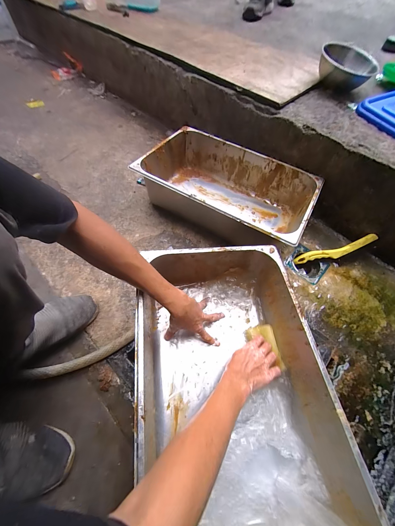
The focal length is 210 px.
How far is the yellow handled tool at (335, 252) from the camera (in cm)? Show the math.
Edges: (293, 262), (378, 239)
Physical size parallel to the image plane: about 27.1 cm
Apparent size = sqrt((378 - 293)^2 + (262 - 239)^2) = 88 px
Distance = focal length * physical size / apparent size = 210 * 27.1 / 88 = 64.7 cm
